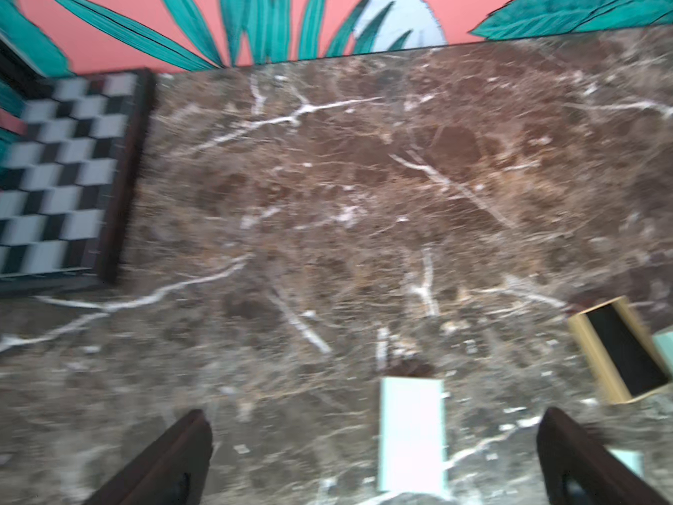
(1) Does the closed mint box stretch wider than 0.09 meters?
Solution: no
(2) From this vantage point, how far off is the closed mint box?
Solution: The closed mint box is at a depth of 0.282 meters.
